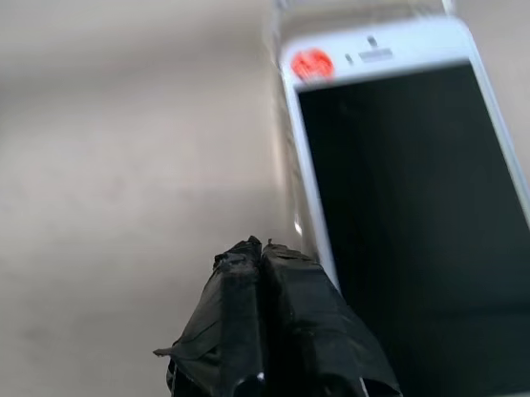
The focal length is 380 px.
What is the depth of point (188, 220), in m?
0.112
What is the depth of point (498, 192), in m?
0.104
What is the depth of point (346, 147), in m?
0.111
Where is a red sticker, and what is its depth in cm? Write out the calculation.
Pixel: (310, 64)
Edge pixels: (291, 67), (331, 61)
Size in pixels = √((331 - 291)² + (67 - 61)²) = 40 px
Real size ≈ 1.3 cm
Depth = focal length × real size / size in pixels = 380 × 1.3 / 40 = 12.3 cm
